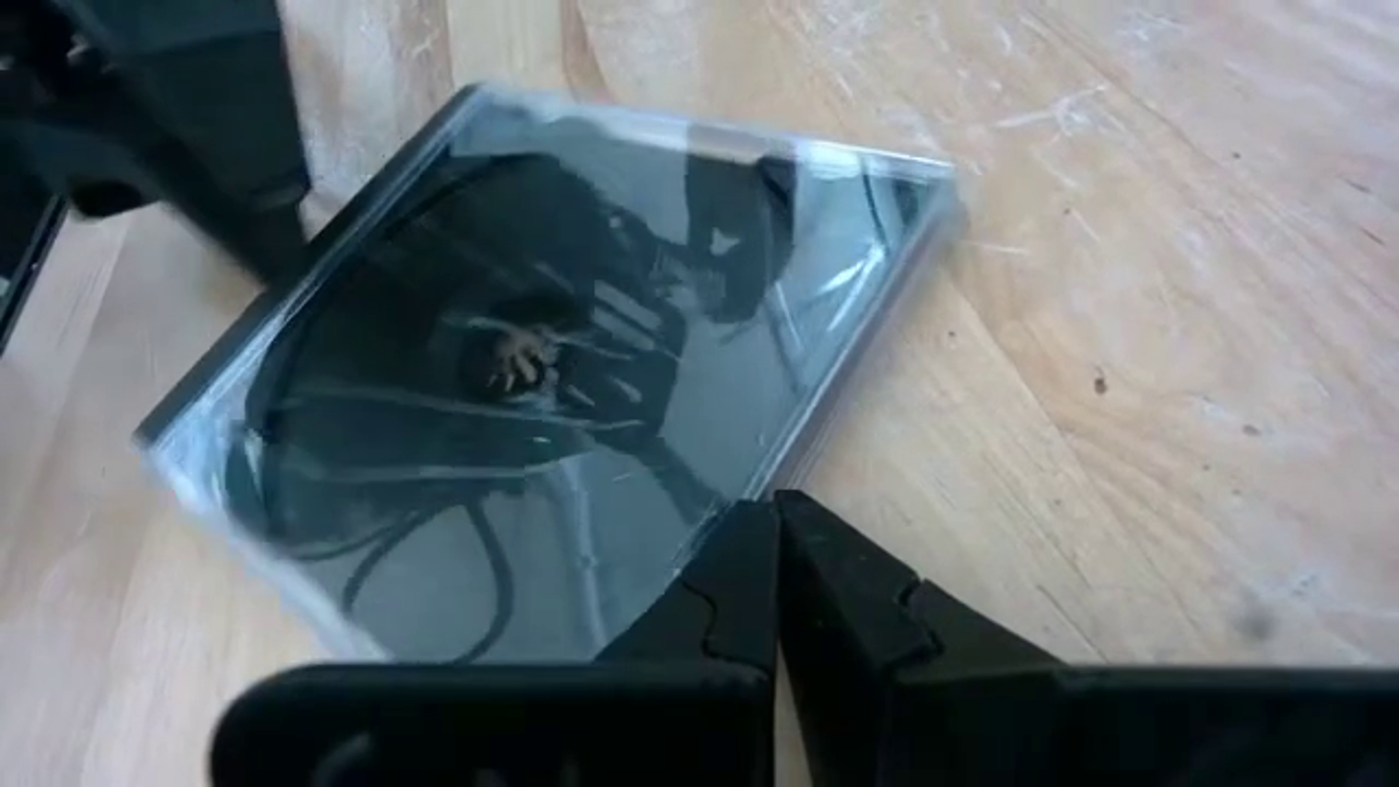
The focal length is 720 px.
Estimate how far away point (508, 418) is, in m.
0.12
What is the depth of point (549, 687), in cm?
3.5
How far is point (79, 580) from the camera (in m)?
0.15
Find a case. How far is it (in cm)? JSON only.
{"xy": [473, 425], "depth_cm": 12.6}
